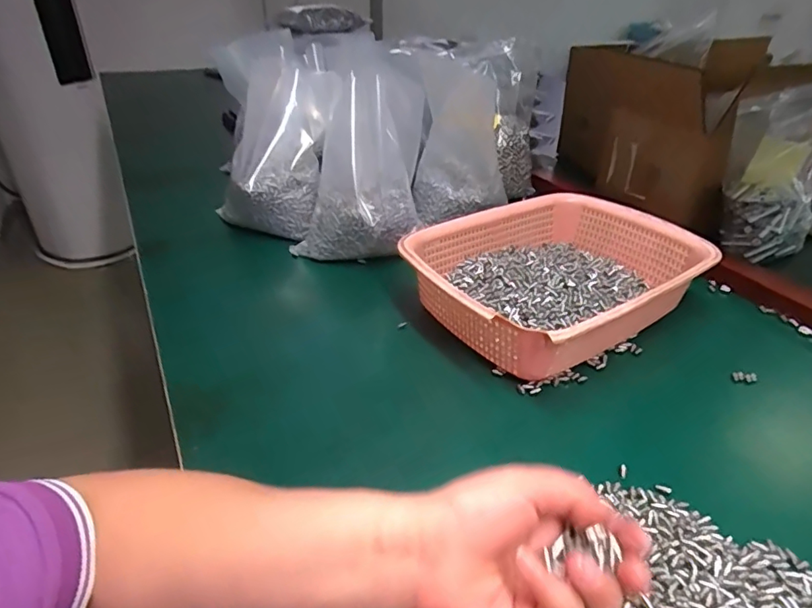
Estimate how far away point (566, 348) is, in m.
0.514
